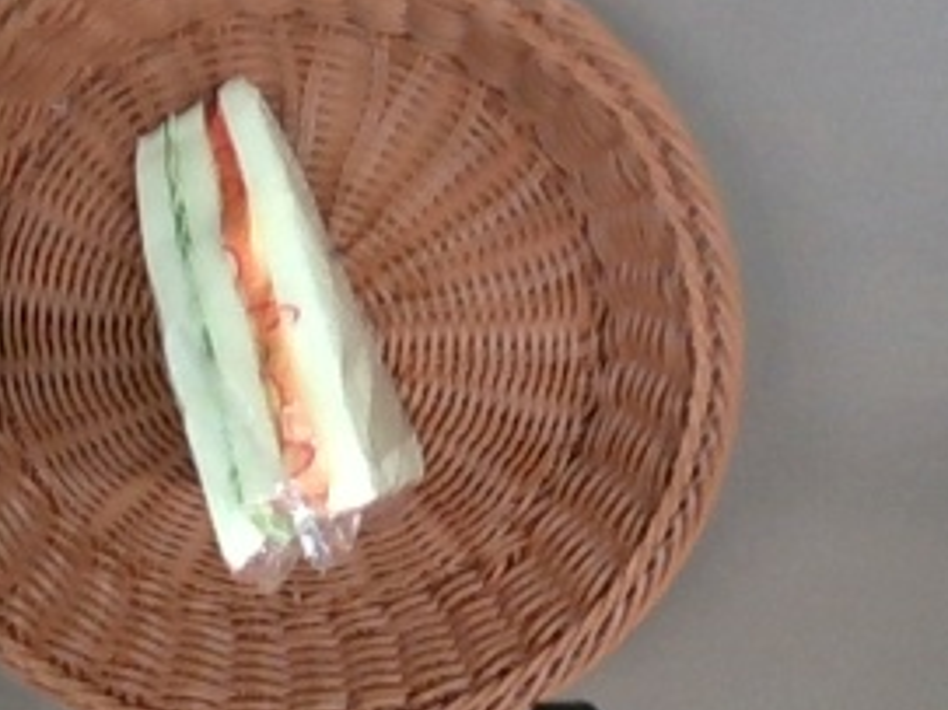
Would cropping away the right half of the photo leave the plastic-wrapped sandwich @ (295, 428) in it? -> Yes
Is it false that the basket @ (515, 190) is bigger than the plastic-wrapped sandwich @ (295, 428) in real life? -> No
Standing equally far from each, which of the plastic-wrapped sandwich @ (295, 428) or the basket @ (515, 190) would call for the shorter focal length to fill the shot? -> The basket
